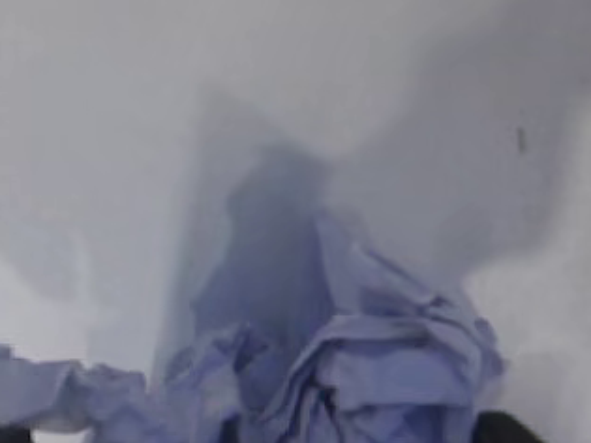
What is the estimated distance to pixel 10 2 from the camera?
0.462 ft

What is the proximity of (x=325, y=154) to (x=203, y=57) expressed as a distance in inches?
0.95

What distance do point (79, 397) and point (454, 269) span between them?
0.065m

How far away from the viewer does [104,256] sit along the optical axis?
0.502 feet

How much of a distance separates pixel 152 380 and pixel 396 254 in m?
0.048

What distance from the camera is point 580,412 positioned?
0.157 meters

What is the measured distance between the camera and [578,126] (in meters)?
0.143

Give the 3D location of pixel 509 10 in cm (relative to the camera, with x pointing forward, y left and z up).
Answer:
(13.8, -3.1, 3.1)

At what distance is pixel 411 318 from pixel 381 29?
4.4cm

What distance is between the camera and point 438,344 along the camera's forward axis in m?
0.124

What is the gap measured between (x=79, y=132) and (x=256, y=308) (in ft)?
0.134

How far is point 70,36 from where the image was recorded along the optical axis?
14.2cm

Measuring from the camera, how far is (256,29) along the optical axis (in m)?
0.140

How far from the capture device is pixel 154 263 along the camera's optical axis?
153mm

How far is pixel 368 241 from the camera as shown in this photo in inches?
5.89

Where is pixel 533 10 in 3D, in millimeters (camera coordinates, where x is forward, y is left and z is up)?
(138, -35, 31)

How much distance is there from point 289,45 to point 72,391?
6.1 cm

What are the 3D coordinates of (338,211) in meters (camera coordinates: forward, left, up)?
(0.148, -0.007, 0.002)
